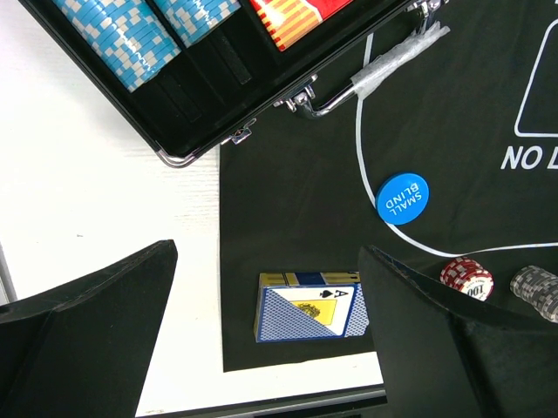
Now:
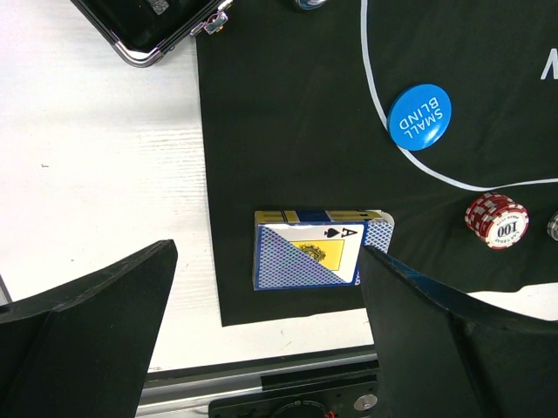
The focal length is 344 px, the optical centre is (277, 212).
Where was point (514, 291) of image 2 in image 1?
hidden
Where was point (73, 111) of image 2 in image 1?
[110, 191]
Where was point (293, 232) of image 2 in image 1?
[293, 293]
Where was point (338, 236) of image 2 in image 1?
[332, 296]
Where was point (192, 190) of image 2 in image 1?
[206, 256]
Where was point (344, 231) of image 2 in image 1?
[337, 292]
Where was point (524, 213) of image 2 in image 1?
[489, 278]
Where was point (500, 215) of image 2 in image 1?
[469, 279]
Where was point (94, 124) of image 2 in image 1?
[127, 202]
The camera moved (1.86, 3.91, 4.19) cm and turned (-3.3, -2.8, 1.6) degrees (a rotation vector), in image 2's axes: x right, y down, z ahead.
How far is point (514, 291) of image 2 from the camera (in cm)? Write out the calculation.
In image 1: hidden, so can't triangulate
Depth ≈ 37.8 cm
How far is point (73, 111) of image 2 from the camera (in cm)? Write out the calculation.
In image 1: (110, 191)
Lens distortion: small
With the camera's turn undone = (110, 191) rotated by (3.3, 2.8, -1.6) degrees = (129, 176)
Disparity in y = 176 − 111 = 65 px
Pixels from centre = 176 − 212 = -36 px
Depth = (focal length × move down − pixels from centre × move ahead) / disparity = (344 × 3.91 − (-36) × 4.19) / 65 = (1345.04 − (-150.84)) / 65 = 1495.88 / 65 = 23.0 cm
